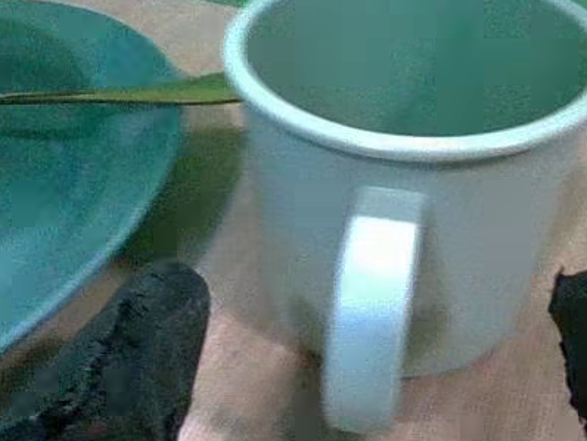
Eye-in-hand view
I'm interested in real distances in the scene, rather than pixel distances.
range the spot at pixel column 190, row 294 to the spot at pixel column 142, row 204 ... 7 cm
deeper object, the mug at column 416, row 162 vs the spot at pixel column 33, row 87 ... the spot at pixel column 33, row 87
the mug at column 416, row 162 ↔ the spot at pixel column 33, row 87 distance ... 18 cm
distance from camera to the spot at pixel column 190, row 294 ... 9 cm
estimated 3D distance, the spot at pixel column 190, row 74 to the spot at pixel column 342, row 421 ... 20 cm
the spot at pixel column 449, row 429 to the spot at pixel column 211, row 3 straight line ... 26 cm
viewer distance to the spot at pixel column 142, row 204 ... 16 cm
